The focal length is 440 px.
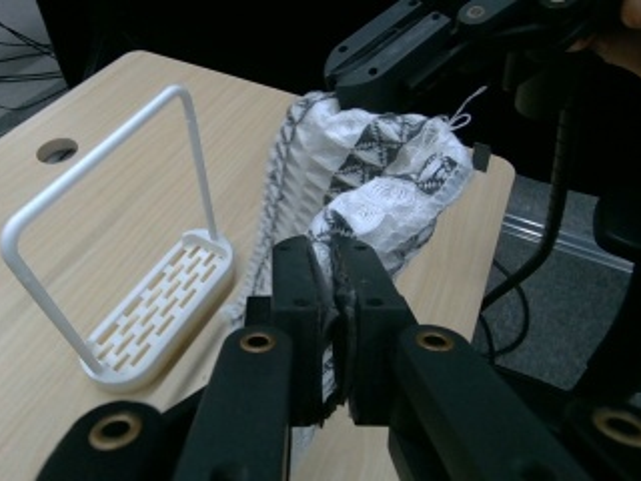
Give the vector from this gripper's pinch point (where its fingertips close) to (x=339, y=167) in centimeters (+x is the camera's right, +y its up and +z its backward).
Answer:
(0.6, 3.0, -2.1)

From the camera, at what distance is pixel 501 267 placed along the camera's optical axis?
1211mm

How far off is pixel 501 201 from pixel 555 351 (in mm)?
733

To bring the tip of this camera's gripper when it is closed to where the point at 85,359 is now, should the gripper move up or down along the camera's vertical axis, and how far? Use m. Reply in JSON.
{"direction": "down", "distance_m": 0.079}

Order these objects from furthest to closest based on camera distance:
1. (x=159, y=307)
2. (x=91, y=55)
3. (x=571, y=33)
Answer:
(x=91, y=55), (x=159, y=307), (x=571, y=33)

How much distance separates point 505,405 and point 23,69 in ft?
7.202

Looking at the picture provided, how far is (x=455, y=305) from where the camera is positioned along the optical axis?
0.417m

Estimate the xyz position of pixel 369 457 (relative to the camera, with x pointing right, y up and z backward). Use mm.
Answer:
(36, -161, -325)

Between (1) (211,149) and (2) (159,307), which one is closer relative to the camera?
(2) (159,307)

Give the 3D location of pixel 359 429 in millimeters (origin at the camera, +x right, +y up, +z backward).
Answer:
(29, -146, -337)

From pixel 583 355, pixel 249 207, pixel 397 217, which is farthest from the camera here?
pixel 583 355

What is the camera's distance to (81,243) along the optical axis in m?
0.426

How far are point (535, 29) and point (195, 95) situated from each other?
54.3 cm

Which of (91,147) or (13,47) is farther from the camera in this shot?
(13,47)

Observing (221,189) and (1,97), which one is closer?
(221,189)

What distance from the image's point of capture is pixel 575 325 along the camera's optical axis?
3.679 ft

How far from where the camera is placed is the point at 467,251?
459 mm

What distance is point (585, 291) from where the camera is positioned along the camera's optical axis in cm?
118.7

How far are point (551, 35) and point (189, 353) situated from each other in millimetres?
330

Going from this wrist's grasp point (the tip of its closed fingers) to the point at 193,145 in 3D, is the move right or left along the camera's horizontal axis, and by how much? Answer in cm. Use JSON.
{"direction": "left", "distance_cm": 9.5}

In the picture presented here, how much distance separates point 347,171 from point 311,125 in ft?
0.062

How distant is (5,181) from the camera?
0.473 meters

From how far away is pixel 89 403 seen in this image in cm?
32.9

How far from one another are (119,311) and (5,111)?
5.309 ft

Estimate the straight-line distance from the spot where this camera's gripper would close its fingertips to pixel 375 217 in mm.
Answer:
20

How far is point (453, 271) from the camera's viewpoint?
44.1 cm

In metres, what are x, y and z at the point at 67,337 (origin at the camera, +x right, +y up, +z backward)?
(-0.166, -0.064, -0.271)
